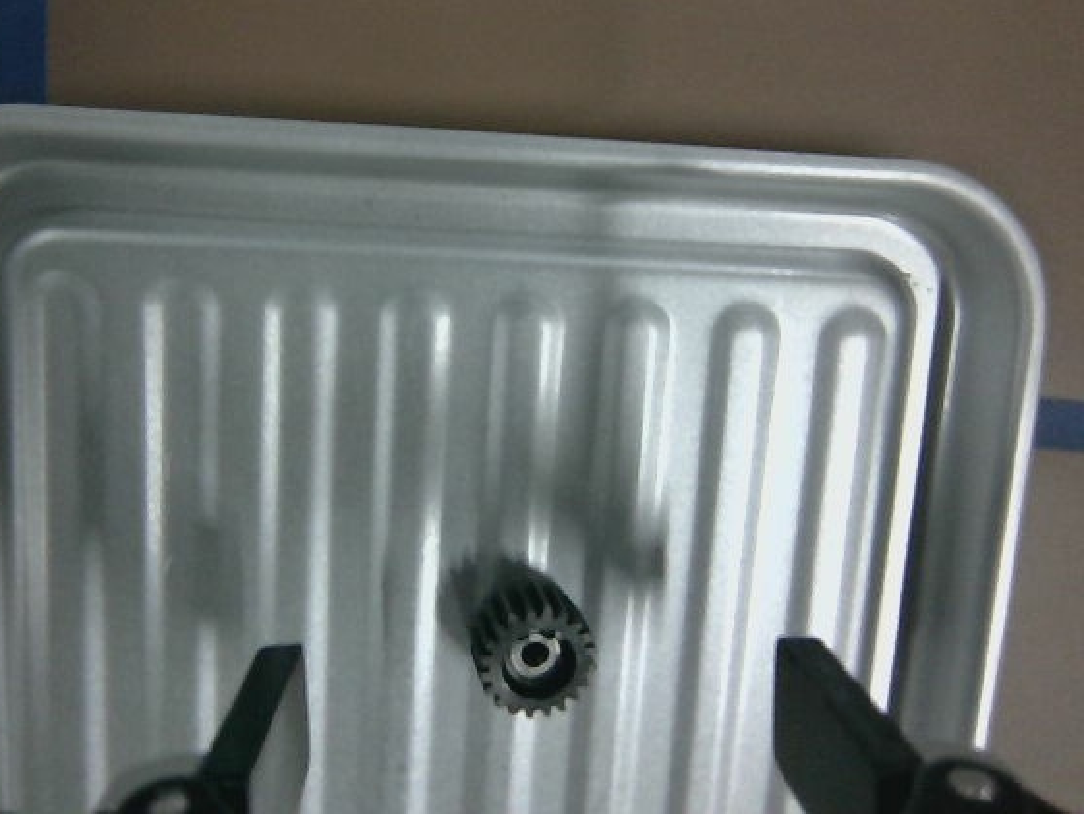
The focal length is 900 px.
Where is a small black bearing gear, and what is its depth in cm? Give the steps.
Pixel: (532, 644)
Edge pixels: (509, 585), (554, 706)
Size in the image = √((554 − 509)² + (706 − 585)²) = 129 px
True size ≈ 2.2 cm
Distance = focal length × true size ÷ size in the image = 900 × 2.2 ÷ 129 = 15.3 cm
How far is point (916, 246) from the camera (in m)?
0.162
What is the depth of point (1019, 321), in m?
0.159
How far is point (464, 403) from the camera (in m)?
0.161
